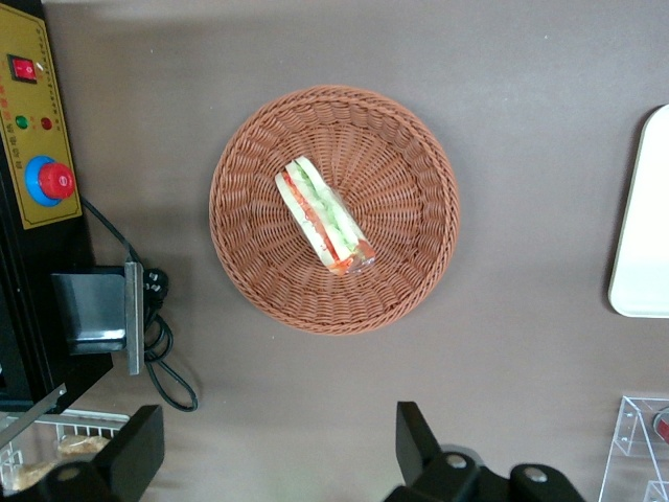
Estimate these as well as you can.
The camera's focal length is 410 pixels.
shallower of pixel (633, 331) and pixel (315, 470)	Pixel (633, 331).
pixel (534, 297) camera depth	538 millimetres.
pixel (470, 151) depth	499 millimetres.
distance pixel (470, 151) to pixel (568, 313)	255 millimetres.
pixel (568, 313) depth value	540 millimetres.
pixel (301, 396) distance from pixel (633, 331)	468 millimetres.
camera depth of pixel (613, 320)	539 millimetres.
